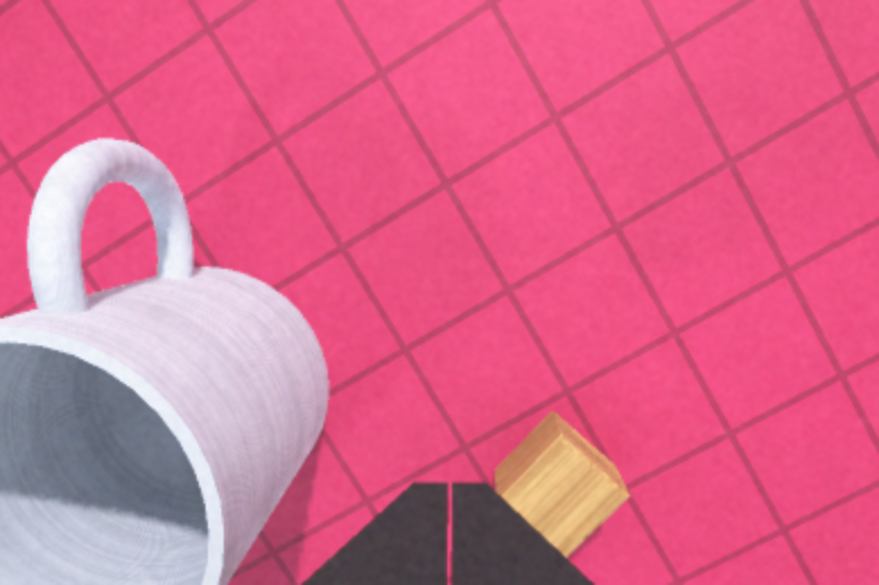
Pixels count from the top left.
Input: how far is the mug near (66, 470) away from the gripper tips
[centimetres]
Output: 13.3 cm
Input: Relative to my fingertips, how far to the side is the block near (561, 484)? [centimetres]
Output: 3.3 cm right
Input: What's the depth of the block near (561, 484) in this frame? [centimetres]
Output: 22.4 cm
